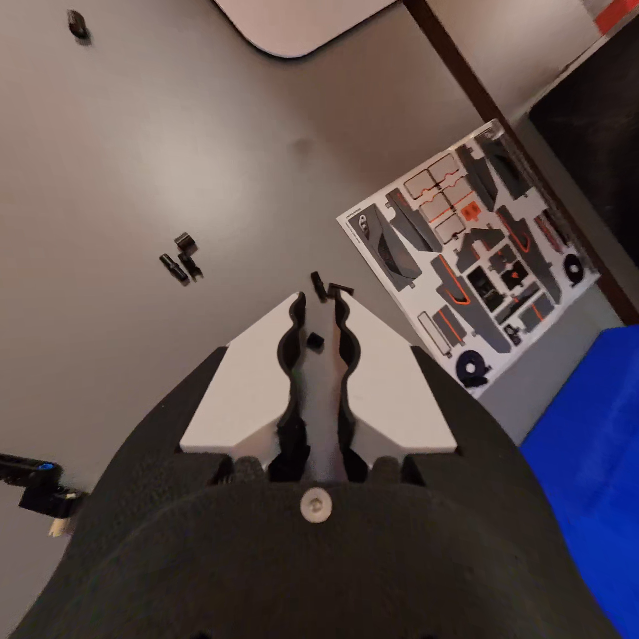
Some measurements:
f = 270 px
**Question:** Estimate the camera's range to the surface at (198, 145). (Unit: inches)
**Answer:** 6 in

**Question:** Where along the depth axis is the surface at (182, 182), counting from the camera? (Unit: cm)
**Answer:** 15 cm

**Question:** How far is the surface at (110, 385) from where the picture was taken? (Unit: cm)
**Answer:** 13 cm

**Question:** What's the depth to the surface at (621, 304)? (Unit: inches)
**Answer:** 9 in

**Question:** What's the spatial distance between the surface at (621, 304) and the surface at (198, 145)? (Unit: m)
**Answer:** 0.33 m

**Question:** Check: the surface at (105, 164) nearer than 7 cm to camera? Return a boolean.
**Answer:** false

